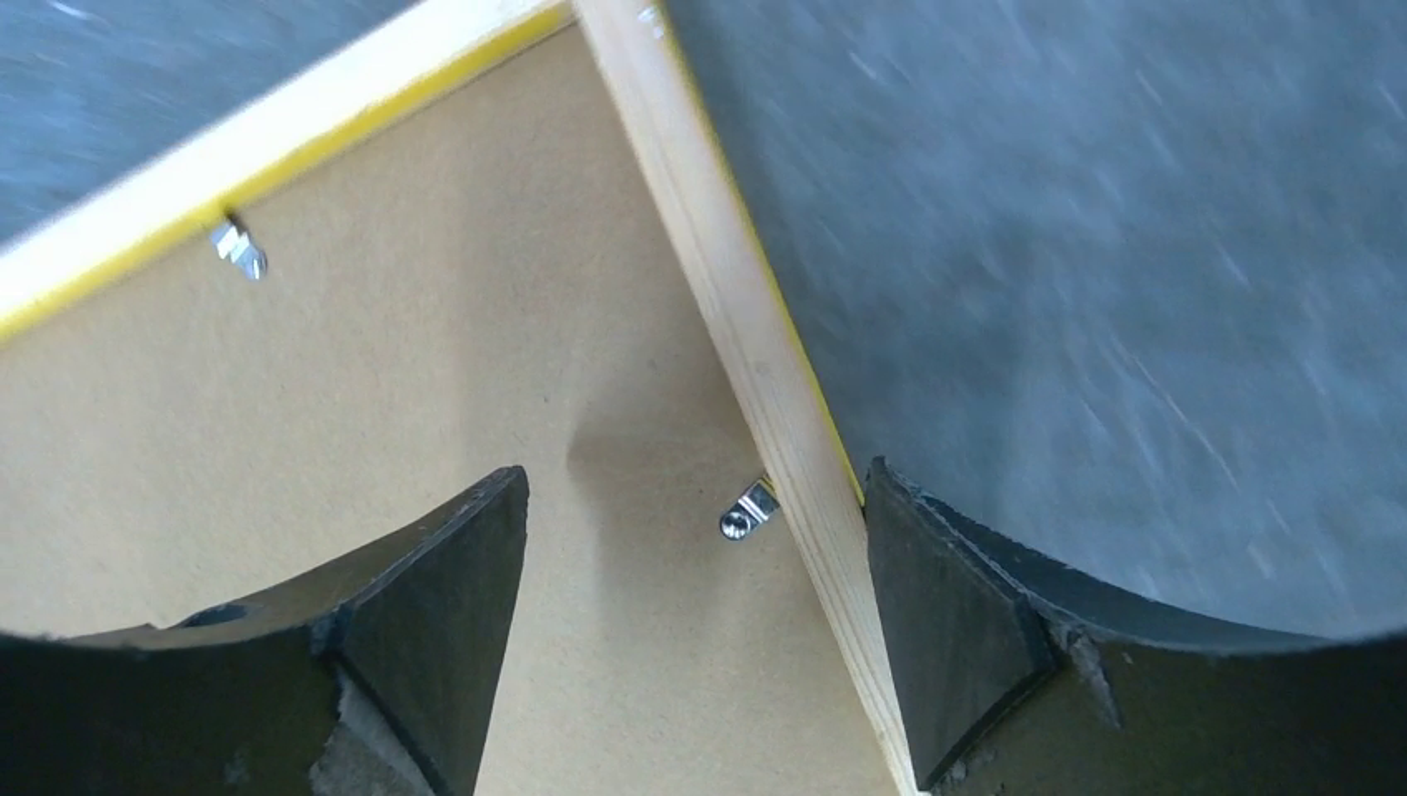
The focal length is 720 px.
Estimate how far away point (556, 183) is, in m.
0.17
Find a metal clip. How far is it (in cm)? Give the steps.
Location: (754, 506)
Opposite edges: (726, 536), (772, 491)
Apparent size = √((772 − 726)² + (536 − 491)²) = 64 px
Physical size ≈ 1.6 cm
Distance = focal length × physical size / apparent size = 720 × 1.6 / 64 = 18.0 cm
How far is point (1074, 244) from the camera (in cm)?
15.2
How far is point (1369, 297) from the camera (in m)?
0.14
